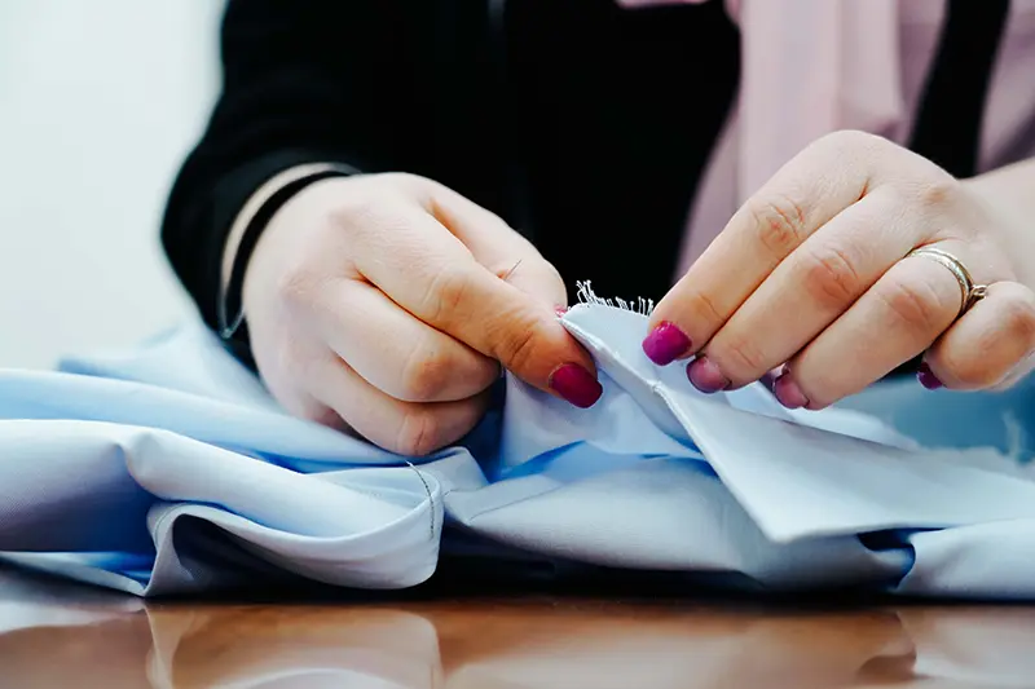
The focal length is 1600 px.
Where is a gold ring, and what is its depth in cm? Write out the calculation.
Pixel: (958, 273)
Edges: (926, 247), (980, 300)
Size in pixels = sqrt((980 - 926)**2 + (300 - 247)**2) = 76 px
Real size ~ 1.9 cm
Distance = focal length * real size / size in pixels = 1600 * 1.9 / 76 = 40.0 cm
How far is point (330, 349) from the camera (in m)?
0.46
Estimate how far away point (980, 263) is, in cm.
41.3
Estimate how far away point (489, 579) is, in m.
0.43
